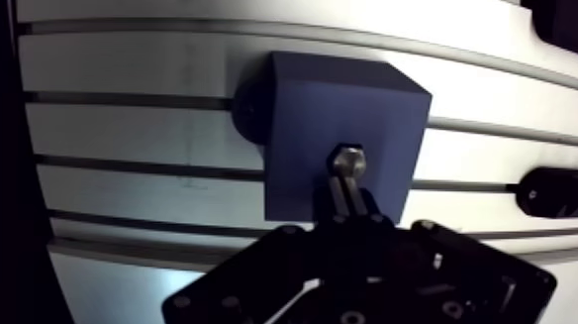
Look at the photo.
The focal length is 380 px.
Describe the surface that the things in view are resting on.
They are on a pale surface with long parallel slots running across it.
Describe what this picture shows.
A wrist camera looks down past a black gripper at a silvery metal bolt in front of a blue block, with a pale, slotted surface and a few dark objects around it.
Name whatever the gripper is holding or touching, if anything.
A small silvery metal bolt
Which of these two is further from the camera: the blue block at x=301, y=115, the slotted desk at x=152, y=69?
The slotted desk.
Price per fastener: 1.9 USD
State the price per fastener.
The price per fastener is 1.9 USD.
